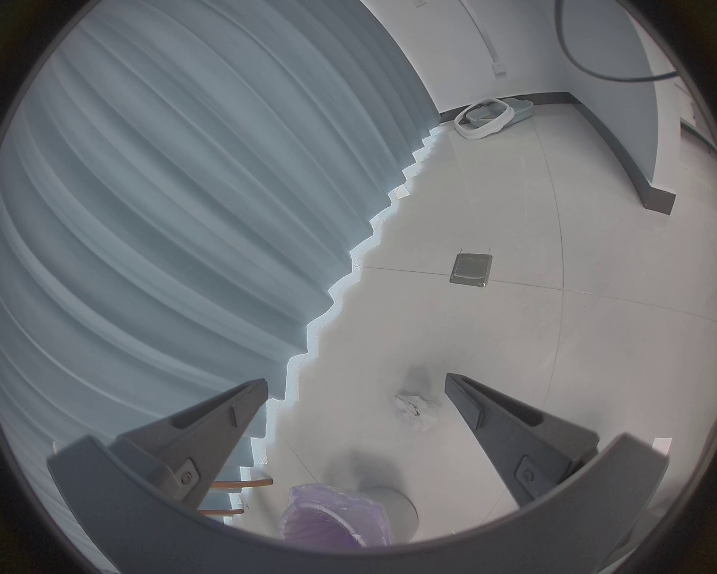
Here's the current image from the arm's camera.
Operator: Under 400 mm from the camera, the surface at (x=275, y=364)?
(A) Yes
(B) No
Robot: B
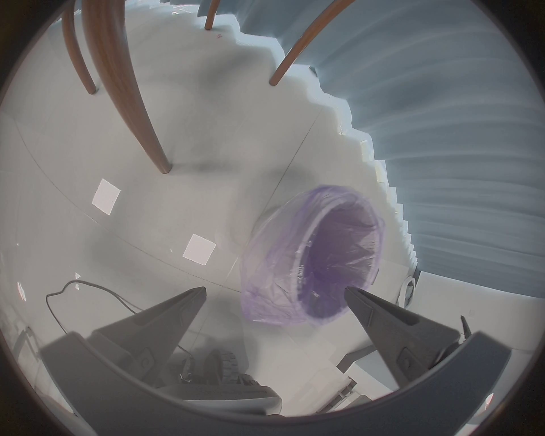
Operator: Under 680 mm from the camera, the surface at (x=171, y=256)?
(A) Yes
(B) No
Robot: A
